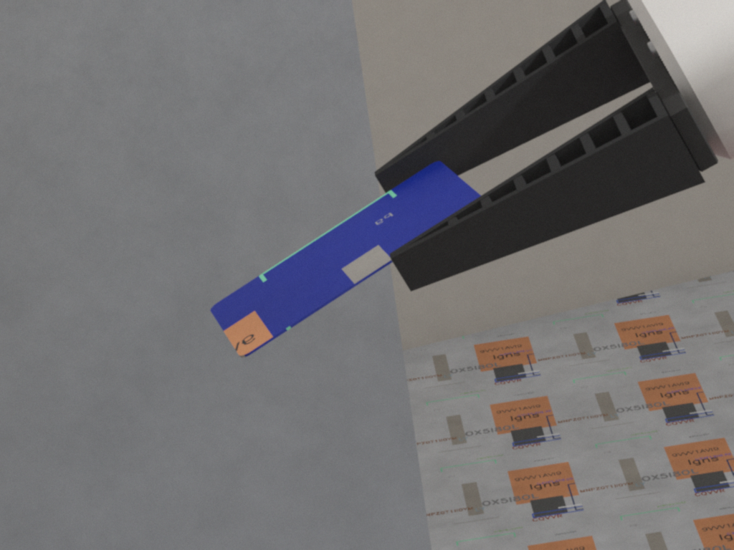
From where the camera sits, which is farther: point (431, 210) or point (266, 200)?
point (266, 200)

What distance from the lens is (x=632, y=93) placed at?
3441 mm

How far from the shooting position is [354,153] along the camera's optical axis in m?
2.098

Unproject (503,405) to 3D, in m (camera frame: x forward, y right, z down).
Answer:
(3.281, 0.172, 0.165)

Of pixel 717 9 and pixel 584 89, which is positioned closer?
pixel 717 9

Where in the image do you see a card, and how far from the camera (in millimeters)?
(339, 258), 790 millimeters

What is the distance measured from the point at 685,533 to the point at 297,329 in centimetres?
90.1

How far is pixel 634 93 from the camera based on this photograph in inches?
135.49

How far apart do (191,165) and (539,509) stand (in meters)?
1.047

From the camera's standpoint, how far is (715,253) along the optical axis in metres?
3.556

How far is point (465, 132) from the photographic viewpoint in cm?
81.5

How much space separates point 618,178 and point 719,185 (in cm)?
282.6

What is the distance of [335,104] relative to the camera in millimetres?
2081

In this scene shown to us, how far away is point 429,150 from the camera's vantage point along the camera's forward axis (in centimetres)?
81.7

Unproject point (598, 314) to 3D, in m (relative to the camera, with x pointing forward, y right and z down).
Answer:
(3.501, 0.312, 0.053)

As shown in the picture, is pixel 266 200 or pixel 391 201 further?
pixel 266 200

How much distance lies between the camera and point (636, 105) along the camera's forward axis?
0.740m

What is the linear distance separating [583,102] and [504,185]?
0.079 metres
